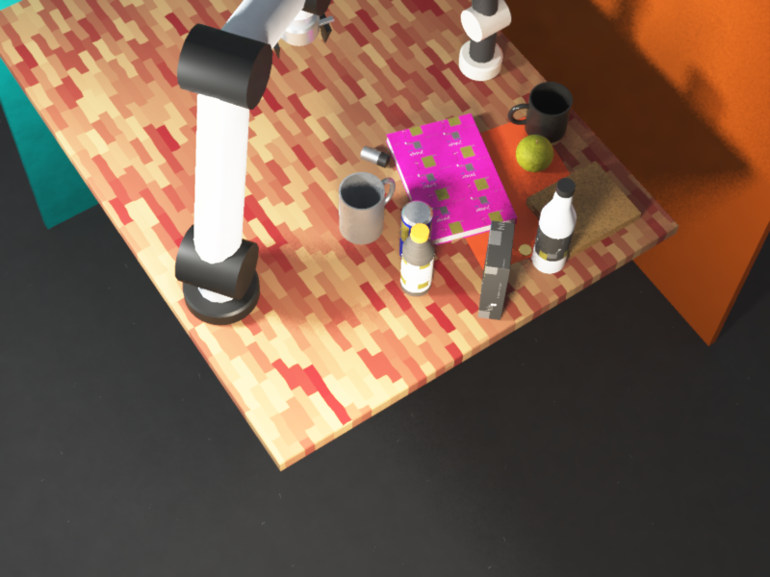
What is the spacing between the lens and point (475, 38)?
8.304 ft

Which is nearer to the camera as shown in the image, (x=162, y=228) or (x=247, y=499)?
(x=162, y=228)

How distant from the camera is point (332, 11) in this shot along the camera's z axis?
2.709 m

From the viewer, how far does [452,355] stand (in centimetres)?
233.0

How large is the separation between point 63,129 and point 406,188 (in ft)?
2.140

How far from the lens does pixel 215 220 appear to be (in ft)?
7.139

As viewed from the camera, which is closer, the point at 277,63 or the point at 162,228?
the point at 162,228

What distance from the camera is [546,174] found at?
2.522m

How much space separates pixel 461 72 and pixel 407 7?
193mm

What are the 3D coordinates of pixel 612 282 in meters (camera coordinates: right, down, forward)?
(0.546, -0.015, 3.285)

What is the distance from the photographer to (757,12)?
2.447 metres

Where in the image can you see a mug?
(363, 197)

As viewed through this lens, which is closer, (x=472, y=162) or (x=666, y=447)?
(x=472, y=162)

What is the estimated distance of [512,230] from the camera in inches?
88.84

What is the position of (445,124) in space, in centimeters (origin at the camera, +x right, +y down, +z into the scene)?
(11.2, -30.6, 254.9)

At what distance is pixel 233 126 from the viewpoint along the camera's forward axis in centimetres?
205.1

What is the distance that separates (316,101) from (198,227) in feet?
1.629

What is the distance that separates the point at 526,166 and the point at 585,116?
0.732 meters
